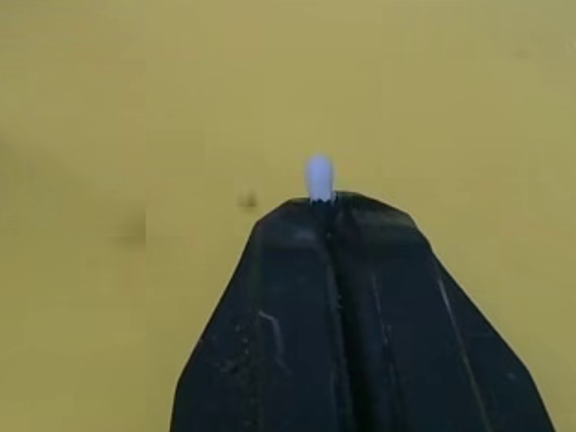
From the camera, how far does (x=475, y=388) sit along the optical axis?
0.218 ft

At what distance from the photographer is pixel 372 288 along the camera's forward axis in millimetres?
73

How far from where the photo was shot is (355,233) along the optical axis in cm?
8.1

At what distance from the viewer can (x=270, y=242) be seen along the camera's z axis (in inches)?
3.11

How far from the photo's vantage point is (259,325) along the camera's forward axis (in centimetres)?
6.9

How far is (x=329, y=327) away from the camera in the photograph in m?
0.070

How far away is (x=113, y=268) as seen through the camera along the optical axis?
0.362 feet
